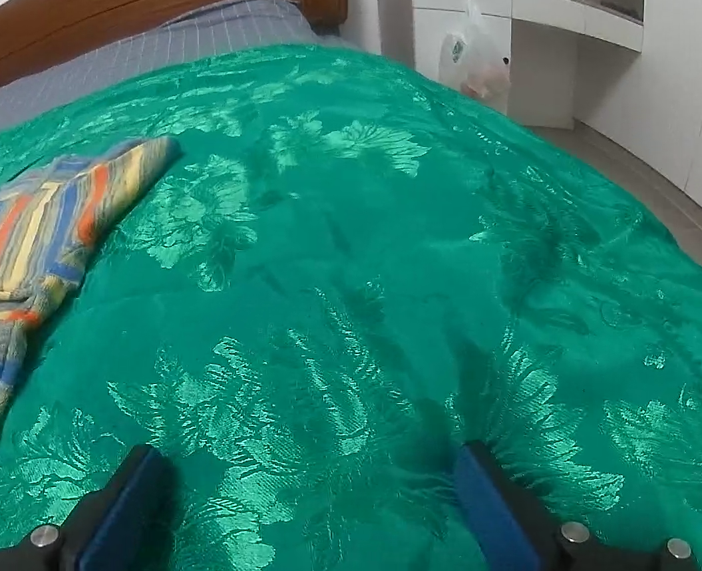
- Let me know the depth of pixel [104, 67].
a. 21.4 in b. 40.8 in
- b.
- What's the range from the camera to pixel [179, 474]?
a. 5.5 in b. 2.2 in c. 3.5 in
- c.
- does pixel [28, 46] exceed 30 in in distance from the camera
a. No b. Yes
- b.
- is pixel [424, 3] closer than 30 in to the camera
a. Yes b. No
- b.
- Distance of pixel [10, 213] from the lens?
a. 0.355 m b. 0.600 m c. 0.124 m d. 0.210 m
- d.
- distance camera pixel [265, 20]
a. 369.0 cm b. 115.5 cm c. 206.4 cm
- b.
